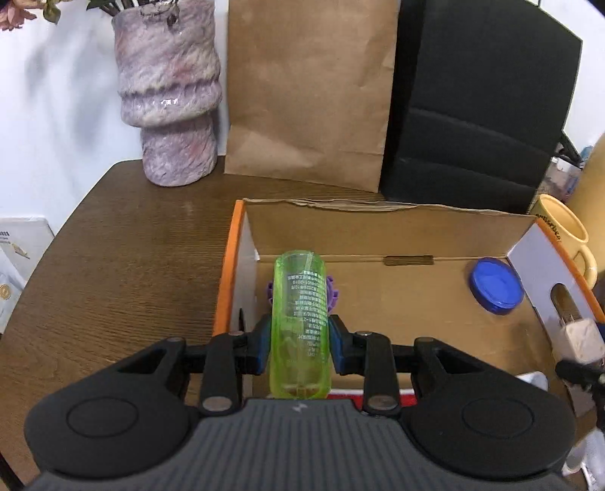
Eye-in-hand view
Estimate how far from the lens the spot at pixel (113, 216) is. That's 295 millimetres.
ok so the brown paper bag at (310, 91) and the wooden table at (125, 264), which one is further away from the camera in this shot the brown paper bag
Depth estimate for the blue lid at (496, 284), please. 238 millimetres from the camera.
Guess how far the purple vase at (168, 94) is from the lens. I'd estimate 245 millimetres.
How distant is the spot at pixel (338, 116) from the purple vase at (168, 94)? roughly 195 millimetres
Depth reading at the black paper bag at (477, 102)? Depth: 246 millimetres.
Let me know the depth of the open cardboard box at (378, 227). It's roughly 242 millimetres from the lens.
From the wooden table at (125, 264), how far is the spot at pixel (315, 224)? Looks like 191 millimetres.
